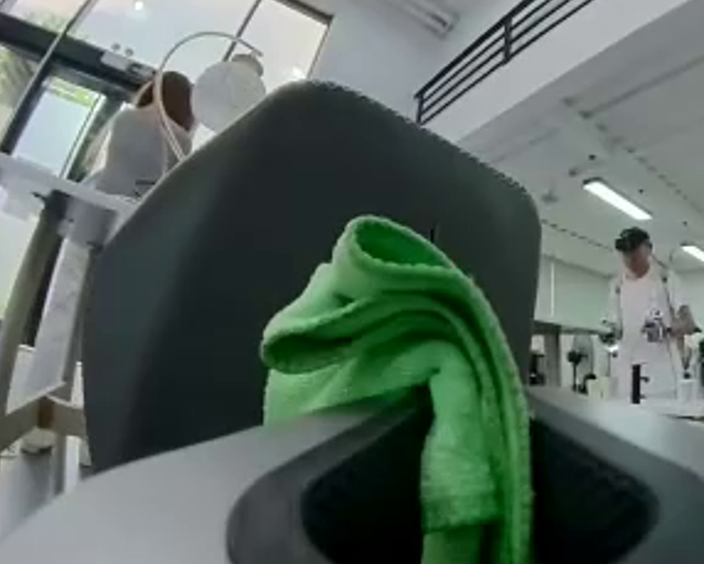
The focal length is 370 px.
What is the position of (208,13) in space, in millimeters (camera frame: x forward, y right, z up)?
(3721, -1870, 2987)

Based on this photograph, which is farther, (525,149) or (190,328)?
(525,149)

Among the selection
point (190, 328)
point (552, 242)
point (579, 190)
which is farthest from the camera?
point (552, 242)

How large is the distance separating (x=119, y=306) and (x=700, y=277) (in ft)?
25.92

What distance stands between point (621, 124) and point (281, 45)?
3930 millimetres

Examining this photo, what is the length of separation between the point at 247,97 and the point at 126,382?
1.782 ft

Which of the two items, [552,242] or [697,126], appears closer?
[697,126]

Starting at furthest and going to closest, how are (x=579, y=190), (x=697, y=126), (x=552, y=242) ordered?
1. (x=552, y=242)
2. (x=579, y=190)
3. (x=697, y=126)

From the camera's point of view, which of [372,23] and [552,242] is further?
[552,242]

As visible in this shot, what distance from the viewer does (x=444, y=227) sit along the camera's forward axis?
0.983 feet

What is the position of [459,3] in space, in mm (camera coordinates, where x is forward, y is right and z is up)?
(3956, 1259, 3708)

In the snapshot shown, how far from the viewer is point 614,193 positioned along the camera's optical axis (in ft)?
9.82

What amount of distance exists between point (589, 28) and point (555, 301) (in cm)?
422.6

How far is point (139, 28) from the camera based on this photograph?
3.41m

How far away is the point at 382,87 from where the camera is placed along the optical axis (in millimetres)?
4210

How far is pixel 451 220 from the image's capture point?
0.30 meters

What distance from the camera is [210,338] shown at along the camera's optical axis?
9.57 inches

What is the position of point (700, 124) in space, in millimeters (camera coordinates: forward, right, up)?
(2082, 2934, 1265)

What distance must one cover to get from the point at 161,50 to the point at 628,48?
4.38 metres

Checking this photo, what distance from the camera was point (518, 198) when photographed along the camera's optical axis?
1.107ft

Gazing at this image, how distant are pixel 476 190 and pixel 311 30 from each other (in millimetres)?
5036

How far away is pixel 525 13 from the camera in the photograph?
2.66 m

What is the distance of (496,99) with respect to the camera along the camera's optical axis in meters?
2.52
